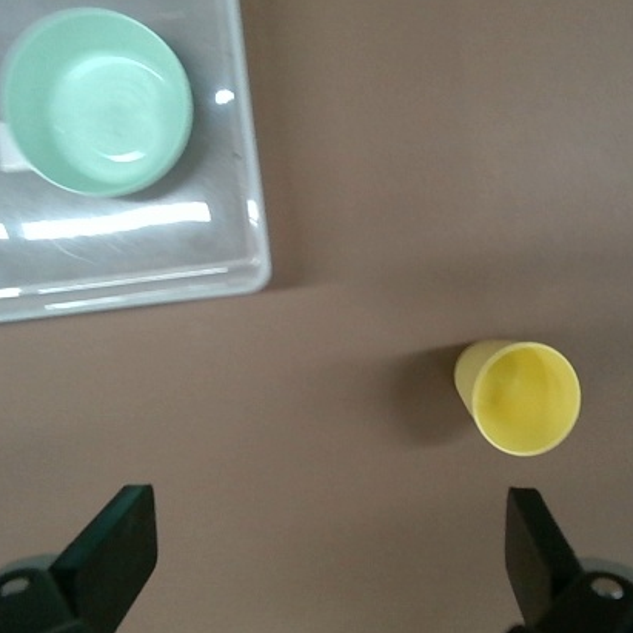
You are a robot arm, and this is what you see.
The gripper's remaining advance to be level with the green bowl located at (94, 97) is 11.2 inches.
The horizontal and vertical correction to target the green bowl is 7.4 inches left and 7.2 inches up.
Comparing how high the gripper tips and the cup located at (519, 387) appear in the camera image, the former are lower.
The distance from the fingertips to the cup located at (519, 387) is 13.2 inches.
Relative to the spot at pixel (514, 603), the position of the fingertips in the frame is higher.
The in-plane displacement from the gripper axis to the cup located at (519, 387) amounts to 5.1 inches right and 1.4 inches down.
